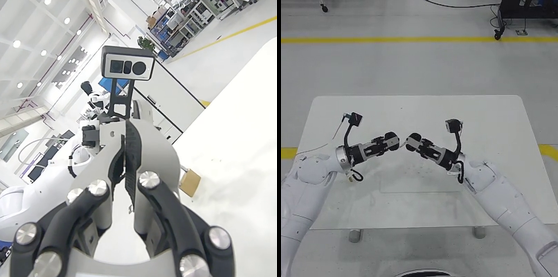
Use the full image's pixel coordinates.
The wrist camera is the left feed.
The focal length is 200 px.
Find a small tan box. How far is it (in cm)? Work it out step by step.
Location: (189, 181)
Endpoints: (184, 192), (194, 172)
Span in the image = sqrt((194 - 184)**2 + (192 - 172)**2) = 22 px
Physical span ~ 4.6 cm
Distance from the camera = focal length * physical span / span in the image = 200 * 4.6 / 22 = 41.8 cm
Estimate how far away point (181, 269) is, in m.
0.06
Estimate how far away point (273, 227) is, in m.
0.22
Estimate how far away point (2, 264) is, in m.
4.59
